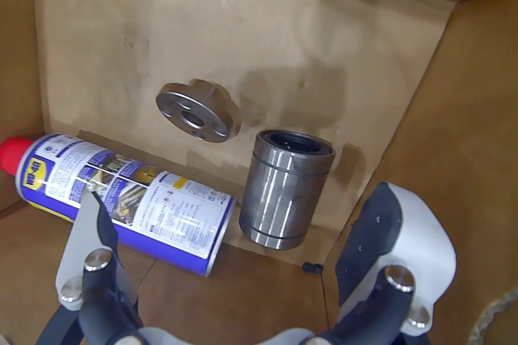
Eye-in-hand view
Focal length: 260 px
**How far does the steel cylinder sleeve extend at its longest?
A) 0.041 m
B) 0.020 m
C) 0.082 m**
C

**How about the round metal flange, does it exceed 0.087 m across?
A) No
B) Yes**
A

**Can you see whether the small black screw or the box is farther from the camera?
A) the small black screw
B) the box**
A

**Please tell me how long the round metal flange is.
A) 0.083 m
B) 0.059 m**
B

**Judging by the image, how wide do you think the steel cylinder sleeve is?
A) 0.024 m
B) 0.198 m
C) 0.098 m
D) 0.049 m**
D

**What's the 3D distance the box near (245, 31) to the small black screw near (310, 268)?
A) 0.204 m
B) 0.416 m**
A

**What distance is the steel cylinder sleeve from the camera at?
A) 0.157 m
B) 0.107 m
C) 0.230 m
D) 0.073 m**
A

